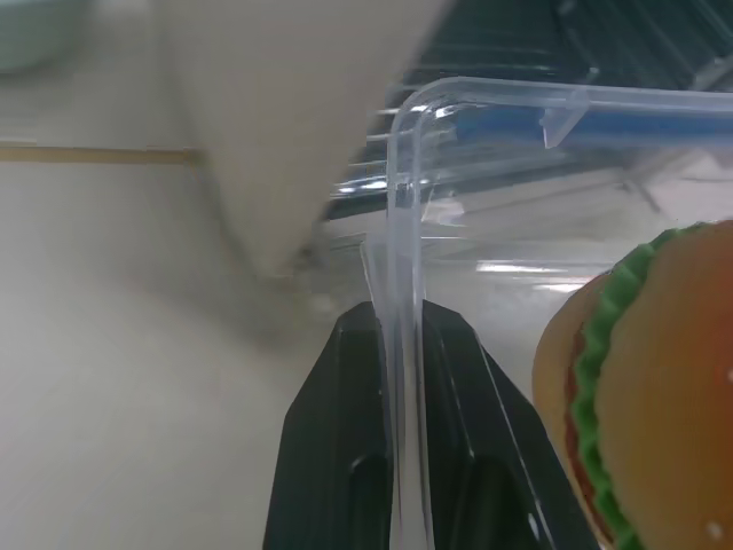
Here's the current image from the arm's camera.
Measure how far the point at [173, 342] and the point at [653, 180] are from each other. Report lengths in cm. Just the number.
26.3
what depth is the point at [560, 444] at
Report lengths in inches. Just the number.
4.1
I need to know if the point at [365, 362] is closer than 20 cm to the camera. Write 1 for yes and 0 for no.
1
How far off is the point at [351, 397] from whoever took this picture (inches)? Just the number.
2.6
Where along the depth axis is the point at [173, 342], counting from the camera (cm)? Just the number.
16.1
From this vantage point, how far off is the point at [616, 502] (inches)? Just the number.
3.5
